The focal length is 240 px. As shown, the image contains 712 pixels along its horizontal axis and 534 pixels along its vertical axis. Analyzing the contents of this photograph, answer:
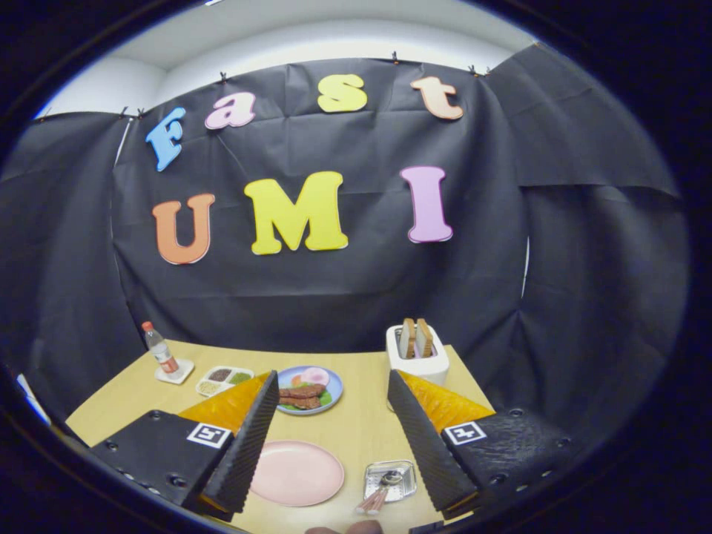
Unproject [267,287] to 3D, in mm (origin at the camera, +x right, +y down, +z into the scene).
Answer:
(-324, 85, 833)

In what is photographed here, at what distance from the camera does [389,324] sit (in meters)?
0.873

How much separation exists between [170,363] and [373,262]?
0.782 metres

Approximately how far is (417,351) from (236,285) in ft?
2.269

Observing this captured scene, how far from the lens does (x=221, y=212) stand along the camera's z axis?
0.787m

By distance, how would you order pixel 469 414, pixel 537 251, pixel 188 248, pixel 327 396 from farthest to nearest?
pixel 188 248
pixel 537 251
pixel 327 396
pixel 469 414

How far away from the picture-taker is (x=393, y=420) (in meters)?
0.434

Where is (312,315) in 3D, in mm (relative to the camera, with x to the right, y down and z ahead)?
(-158, 204, 850)

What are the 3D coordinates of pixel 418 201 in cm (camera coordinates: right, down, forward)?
(22.6, -26.9, 80.7)

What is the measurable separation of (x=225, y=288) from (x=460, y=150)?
110.3cm

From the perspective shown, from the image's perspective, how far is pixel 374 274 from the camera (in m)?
0.841

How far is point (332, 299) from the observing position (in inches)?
33.28

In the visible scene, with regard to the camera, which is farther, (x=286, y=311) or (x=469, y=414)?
(x=286, y=311)

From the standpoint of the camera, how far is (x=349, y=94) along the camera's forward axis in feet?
2.420

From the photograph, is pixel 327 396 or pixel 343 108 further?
pixel 343 108

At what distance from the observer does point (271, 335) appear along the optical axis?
853 millimetres

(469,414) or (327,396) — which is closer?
(469,414)

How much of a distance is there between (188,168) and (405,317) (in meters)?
1.145

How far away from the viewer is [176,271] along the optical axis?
79.4 cm

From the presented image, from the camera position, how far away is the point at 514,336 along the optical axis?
81.5 cm

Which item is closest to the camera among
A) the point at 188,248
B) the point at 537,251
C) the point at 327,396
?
the point at 327,396

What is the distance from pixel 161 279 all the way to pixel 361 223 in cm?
90.1

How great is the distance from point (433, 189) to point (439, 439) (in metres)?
0.874
